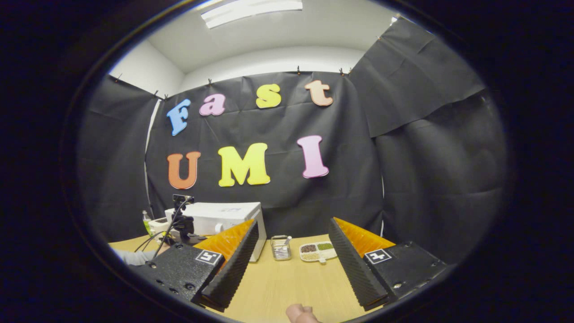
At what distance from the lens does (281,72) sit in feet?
3.286

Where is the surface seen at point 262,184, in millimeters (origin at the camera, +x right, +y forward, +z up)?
(-160, 863, -133)

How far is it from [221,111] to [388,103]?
1.161m

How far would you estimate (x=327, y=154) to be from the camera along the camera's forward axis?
85.5 centimetres

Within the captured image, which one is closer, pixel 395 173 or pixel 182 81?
pixel 395 173

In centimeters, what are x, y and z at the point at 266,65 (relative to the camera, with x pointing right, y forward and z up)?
(-22.8, 112.9, 116.1)

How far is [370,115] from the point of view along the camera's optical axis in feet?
2.735

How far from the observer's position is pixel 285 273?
1.212 ft

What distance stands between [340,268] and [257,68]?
1762 millimetres

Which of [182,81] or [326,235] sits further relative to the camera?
[182,81]

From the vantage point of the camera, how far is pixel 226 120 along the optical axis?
940mm

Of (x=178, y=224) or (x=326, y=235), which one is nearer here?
(x=178, y=224)

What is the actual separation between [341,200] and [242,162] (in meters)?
0.672

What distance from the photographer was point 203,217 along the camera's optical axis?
18.13 inches

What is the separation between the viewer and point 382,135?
0.759 metres

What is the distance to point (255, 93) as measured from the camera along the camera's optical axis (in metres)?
0.975

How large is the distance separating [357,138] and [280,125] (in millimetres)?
529
